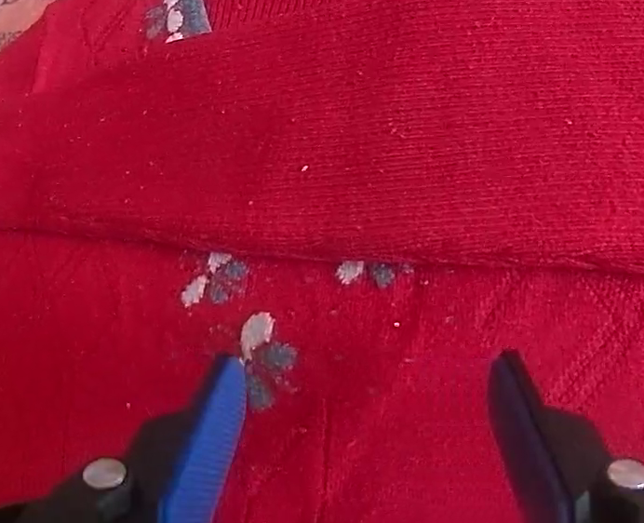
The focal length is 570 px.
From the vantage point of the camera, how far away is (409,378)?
16.0cm

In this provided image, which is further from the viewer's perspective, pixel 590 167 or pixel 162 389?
pixel 162 389

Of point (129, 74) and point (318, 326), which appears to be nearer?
point (318, 326)

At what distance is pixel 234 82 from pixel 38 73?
5.84 inches

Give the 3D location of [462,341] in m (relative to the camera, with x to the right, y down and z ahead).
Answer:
(0.040, 0.023, 0.157)

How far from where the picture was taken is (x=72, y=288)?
0.714 feet

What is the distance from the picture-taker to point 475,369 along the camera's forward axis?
6.07 inches

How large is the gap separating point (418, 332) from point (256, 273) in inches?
2.30

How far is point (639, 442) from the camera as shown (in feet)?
0.437

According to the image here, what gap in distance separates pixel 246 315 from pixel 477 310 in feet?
0.240

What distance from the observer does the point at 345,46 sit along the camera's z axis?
0.657 ft

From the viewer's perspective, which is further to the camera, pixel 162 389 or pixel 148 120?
pixel 148 120

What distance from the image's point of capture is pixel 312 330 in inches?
6.84

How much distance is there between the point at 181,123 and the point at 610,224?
162 mm

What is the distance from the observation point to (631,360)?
140 millimetres

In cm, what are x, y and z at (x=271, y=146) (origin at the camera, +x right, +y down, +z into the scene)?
(-1.8, -4.0, 19.7)

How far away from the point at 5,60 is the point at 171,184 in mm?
195

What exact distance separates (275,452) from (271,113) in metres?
0.117

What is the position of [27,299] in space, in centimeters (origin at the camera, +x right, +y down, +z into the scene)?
(-12.9, 1.8, 22.7)

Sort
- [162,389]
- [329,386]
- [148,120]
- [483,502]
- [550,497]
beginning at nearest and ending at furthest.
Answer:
1. [550,497]
2. [483,502]
3. [329,386]
4. [162,389]
5. [148,120]

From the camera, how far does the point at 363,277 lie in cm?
17.5

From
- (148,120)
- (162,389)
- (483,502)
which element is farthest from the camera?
(148,120)

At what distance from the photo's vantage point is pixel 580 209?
6.06 inches
